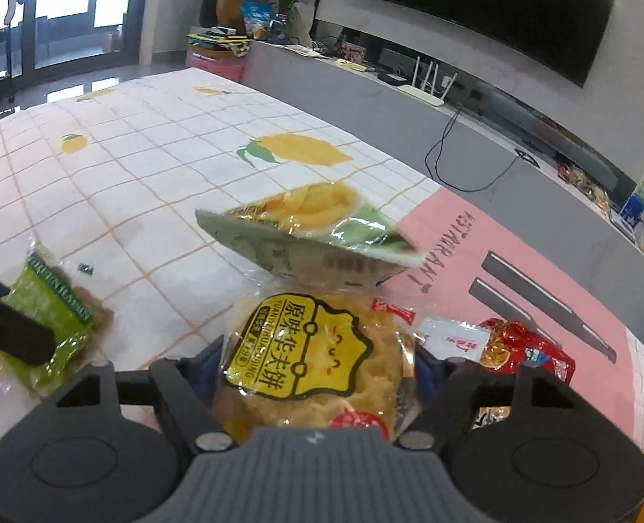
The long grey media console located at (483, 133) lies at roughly 45.5 inches from the camera.
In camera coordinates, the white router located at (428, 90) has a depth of 53.7 inches.
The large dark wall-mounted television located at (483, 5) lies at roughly 39.3 inches from the camera.
